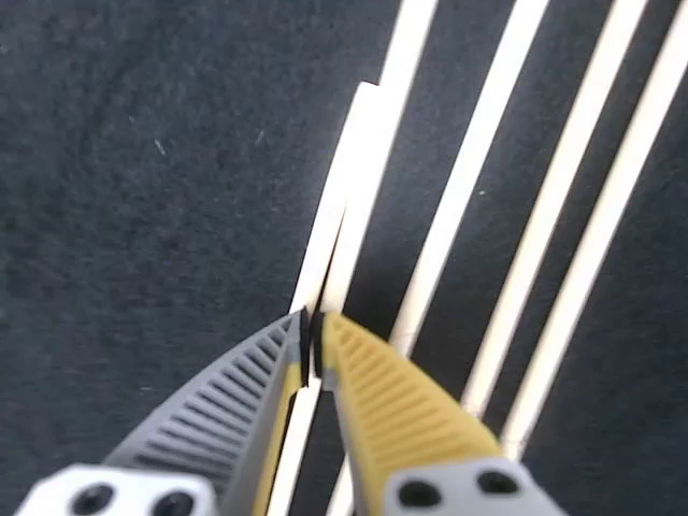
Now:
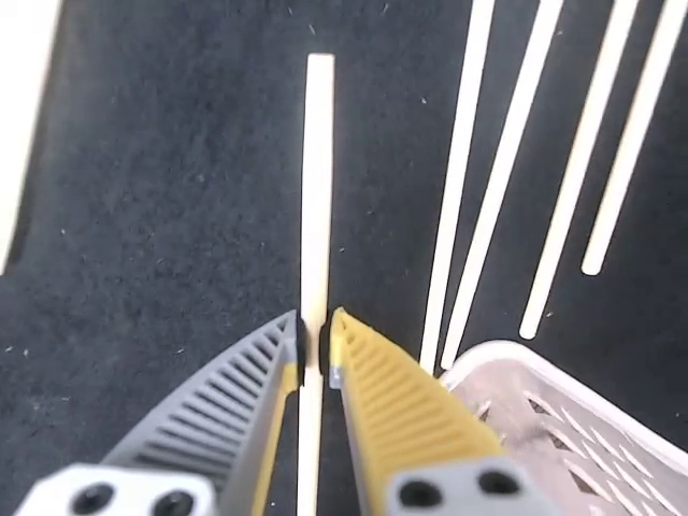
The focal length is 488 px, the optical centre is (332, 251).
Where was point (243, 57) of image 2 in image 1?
[60, 169]
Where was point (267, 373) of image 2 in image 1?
on the gripper
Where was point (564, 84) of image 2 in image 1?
[497, 253]
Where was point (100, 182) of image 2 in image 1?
out of view
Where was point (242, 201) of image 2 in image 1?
[59, 347]
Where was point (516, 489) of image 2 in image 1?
on the gripper
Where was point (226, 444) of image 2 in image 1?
on the gripper
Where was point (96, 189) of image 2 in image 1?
out of view
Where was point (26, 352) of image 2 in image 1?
out of view
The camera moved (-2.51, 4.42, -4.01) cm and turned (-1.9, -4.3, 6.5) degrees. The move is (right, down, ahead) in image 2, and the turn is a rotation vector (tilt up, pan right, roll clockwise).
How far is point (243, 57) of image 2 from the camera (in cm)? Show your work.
Same point in image 1: (60, 169)
Lens distortion: small
Without the rotation = (60, 169) rotated by (1.9, 4.3, -6.5) degrees = (97, 184)
Parallax in x = 97 - 243 = -146 px
Pixels from centre = 97 - 332 = -235 px
Depth = (focal length · move right - pixels from centre · move ahead) / parallax = (488 · (-2.51) - (-235) · (-4.01)) / (-146) = (-1224.88 - 942.35) / (-146) = -2167.23 / (-146) = 14.8 cm
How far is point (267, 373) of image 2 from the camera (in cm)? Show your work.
Same point in image 1: it moves with the camera, so can't triangulate
Depth ≈ 10.5 cm
